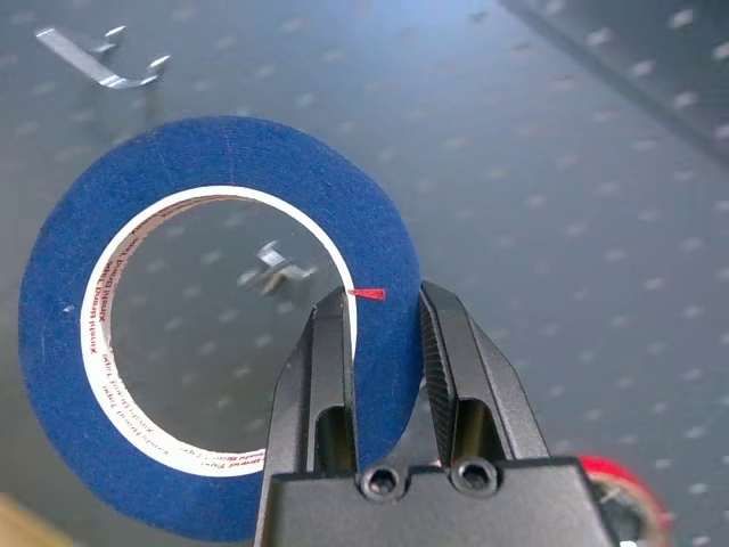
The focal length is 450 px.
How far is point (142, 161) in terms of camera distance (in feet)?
0.41

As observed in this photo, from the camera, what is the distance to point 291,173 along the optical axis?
0.12 metres

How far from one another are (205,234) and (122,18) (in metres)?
0.13

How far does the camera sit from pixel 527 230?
27.6 cm

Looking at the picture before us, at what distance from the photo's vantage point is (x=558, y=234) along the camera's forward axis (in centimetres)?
27.6

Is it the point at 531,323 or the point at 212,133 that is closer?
the point at 212,133

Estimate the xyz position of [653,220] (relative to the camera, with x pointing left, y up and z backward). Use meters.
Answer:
(-0.181, 0.033, -0.273)

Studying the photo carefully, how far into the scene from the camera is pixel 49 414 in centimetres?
12.5

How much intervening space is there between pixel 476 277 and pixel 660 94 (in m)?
0.15

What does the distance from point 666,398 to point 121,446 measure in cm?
32.9

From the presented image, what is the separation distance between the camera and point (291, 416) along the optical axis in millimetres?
87

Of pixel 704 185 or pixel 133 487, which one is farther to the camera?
pixel 704 185

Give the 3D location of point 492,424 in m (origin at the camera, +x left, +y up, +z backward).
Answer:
(-0.025, -0.028, -0.083)

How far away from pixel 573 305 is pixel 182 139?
256mm

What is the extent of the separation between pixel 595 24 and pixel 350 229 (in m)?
0.22

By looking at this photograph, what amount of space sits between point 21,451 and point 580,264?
0.41 meters

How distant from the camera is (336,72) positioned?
256 mm

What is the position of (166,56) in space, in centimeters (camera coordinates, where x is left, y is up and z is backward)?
(11.1, 12.6, -25.9)

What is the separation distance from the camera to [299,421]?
0.281ft

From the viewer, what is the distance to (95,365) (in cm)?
12.7

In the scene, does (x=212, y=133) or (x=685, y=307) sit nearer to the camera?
(x=212, y=133)
